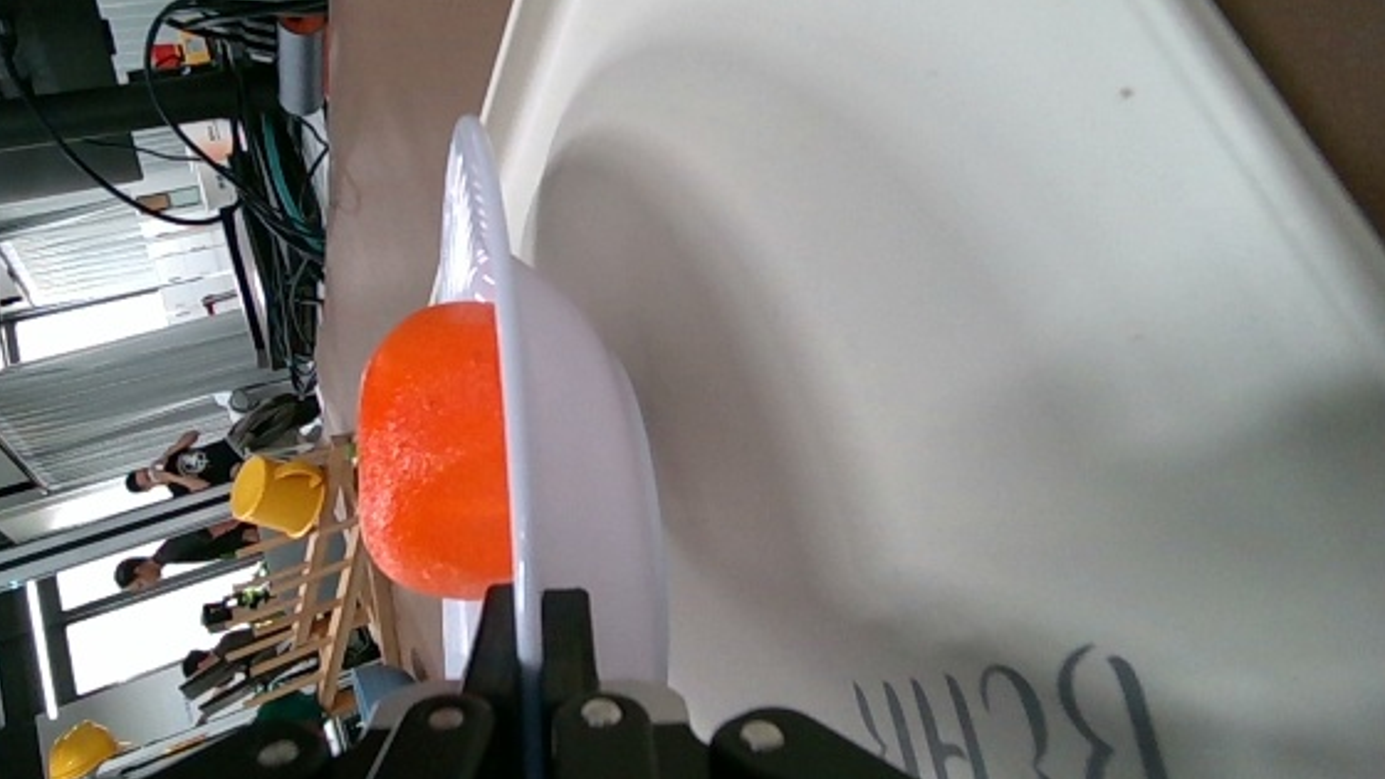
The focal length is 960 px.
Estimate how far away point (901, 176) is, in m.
0.147
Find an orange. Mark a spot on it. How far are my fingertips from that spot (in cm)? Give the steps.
Where the fingertips would meet: pixel (543, 637), depth ≈ 16.4 cm
Orange: pixel (434, 451), depth ≈ 19.3 cm
Forward = object depth - fingertip depth = 19.3 - 16.4 = 2.9 cm
Right of the fingertips ≈ -2.4 cm
Down from the fingertips ≈ -2.7 cm
Total distance = √(forward² + right² + down²) = √(2.9² + (-2.4)² + (-2.7)²) = 4.6 cm
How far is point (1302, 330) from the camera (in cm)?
9.7
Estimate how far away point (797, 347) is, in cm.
18.5
